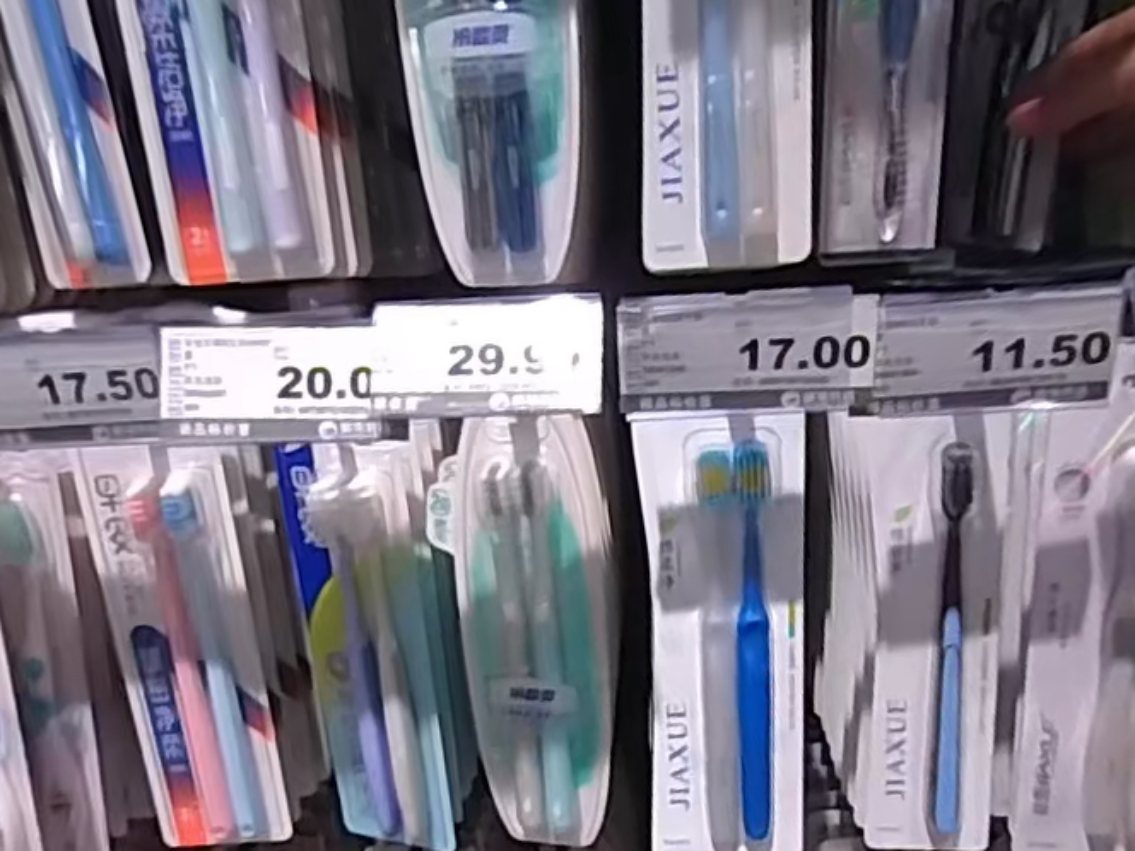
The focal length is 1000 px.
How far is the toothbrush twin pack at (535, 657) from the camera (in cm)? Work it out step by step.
Edges: (528, 415), (549, 846)
Actual size ~ 19.8 cm
Size in the image = sqrt((549 - 528)**2 + (846 - 415)**2) = 432 px
Distance = focal length * actual size / size in the image = 1000 * 19.8 / 432 = 45.8 cm
